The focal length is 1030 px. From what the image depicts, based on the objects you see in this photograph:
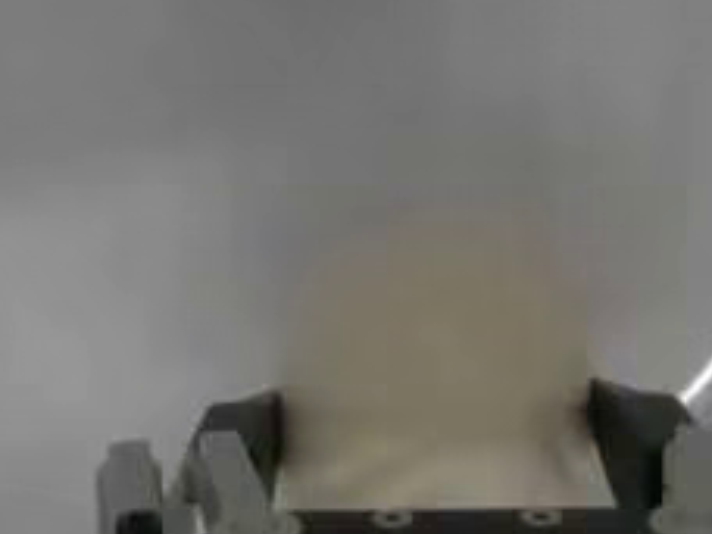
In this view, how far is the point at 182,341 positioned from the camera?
236 mm

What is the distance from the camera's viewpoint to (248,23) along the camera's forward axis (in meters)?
0.23

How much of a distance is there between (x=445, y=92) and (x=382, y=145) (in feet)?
0.07

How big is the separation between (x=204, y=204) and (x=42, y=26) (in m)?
0.05

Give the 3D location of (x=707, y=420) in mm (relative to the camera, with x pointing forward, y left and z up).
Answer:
(276, -94, -40)

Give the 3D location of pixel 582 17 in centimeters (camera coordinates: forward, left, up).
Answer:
(24.7, -5.6, 6.2)

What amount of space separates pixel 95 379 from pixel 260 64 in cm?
7.9

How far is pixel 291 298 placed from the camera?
0.24 meters

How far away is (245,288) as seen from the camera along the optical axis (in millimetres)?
238

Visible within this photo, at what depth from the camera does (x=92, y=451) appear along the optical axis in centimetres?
23.6

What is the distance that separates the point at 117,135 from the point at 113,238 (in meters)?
0.02

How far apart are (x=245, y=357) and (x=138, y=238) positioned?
0.119 feet

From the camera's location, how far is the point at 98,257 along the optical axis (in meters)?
0.23

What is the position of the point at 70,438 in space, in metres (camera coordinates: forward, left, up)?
(0.234, 0.063, -0.037)

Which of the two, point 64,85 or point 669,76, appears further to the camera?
point 669,76

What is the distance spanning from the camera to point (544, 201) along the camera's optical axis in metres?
0.25

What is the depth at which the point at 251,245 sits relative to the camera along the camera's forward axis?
0.24m

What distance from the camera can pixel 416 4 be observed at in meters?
0.24

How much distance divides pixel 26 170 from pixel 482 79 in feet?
0.35
